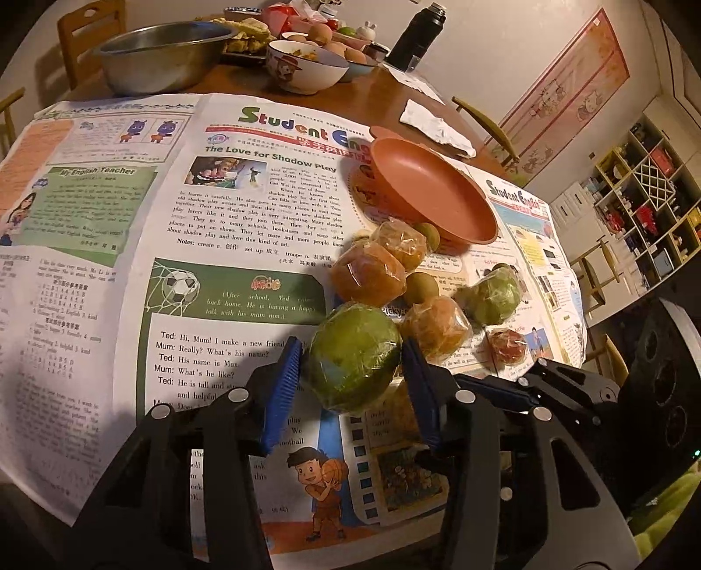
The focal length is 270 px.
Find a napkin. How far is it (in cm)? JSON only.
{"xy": [415, 115], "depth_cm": 41.5}
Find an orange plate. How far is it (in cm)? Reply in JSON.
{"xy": [422, 187], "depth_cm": 26.8}
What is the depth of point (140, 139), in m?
0.156
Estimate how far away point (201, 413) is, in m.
0.071
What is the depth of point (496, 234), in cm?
24.5
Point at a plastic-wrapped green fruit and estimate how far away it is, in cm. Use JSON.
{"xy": [354, 353], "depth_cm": 11.0}
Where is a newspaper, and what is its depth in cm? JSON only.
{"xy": [176, 234], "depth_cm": 13.7}
